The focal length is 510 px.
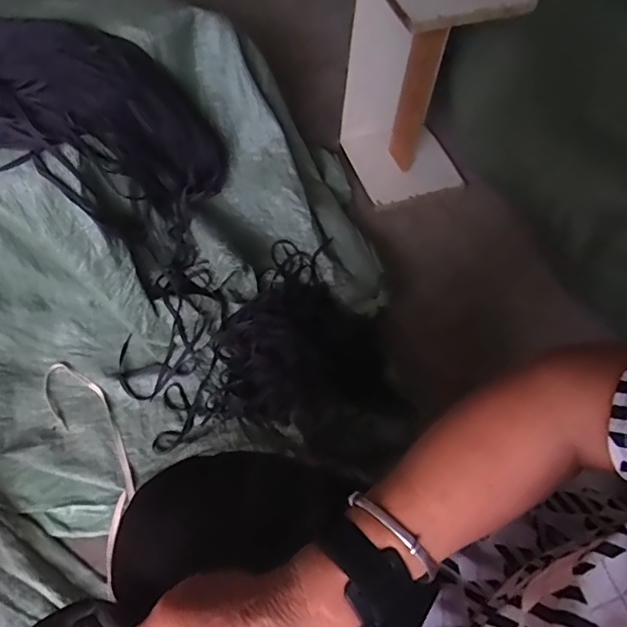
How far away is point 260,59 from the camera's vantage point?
937mm

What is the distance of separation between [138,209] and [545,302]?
742 millimetres

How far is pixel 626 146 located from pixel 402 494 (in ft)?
2.568

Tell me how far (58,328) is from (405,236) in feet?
2.250

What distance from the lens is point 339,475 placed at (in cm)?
75.9

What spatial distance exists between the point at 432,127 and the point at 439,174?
0.442 feet

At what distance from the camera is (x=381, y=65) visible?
0.970 m

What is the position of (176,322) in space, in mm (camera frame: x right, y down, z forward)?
(-238, 16, 885)

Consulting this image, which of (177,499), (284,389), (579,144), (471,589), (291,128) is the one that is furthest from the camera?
(291,128)

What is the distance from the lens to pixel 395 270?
1.060 m

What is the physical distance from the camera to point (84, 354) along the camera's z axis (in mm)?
860

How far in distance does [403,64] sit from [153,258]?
58.8 centimetres

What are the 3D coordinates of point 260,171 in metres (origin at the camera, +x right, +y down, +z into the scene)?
(-0.099, -0.268, 0.951)

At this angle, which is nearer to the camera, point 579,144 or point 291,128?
point 579,144

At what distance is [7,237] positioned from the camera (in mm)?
708

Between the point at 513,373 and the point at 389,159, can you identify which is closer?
the point at 513,373

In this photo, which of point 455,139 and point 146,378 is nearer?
point 146,378

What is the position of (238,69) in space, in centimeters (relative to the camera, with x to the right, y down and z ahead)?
(-13.5, -43.9, 89.8)

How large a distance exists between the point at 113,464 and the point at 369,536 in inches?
24.01

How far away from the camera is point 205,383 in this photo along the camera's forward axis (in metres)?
0.853

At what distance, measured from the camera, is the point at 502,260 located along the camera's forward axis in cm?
101.4

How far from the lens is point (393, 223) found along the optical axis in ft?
3.541

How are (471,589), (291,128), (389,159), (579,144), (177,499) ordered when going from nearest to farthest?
(471,589)
(177,499)
(579,144)
(291,128)
(389,159)
